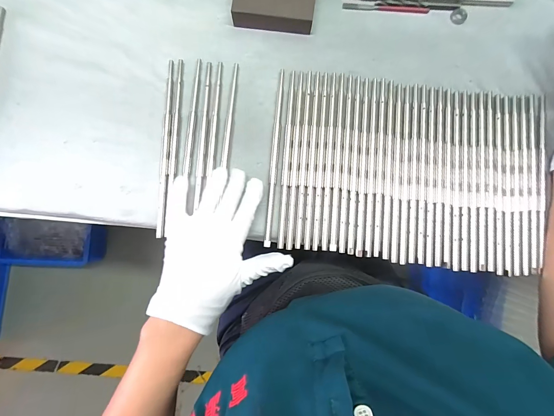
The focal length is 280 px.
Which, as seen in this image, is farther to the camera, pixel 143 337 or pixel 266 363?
pixel 143 337

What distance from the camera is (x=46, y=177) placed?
1.080 ft

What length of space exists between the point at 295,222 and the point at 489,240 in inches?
8.71

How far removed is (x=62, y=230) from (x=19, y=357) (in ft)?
1.74

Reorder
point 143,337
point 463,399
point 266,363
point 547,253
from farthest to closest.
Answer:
point 547,253, point 143,337, point 266,363, point 463,399

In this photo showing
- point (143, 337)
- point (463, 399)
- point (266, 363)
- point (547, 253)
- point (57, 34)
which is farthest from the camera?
point (57, 34)

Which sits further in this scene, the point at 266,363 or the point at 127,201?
the point at 127,201

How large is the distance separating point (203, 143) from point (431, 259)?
0.966ft

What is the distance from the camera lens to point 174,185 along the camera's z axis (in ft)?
1.06

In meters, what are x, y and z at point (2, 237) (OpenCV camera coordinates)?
(-0.885, 0.094, 0.913)

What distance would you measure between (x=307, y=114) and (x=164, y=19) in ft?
0.70

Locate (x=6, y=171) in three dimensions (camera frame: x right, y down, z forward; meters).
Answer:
(-0.317, -0.043, 0.333)

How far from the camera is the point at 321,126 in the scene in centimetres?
33.8

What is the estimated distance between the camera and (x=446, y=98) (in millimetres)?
343

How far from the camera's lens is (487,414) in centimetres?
14.9

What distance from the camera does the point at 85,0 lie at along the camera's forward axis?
355mm

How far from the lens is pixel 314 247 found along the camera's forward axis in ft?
1.06

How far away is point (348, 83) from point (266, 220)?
7.62 inches

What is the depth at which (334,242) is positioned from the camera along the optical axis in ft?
1.06

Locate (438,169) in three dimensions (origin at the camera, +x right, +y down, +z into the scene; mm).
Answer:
(188, -44, 331)

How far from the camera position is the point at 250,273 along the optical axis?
0.955ft

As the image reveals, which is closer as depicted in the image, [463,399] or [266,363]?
[463,399]

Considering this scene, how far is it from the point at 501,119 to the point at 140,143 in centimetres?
43.1
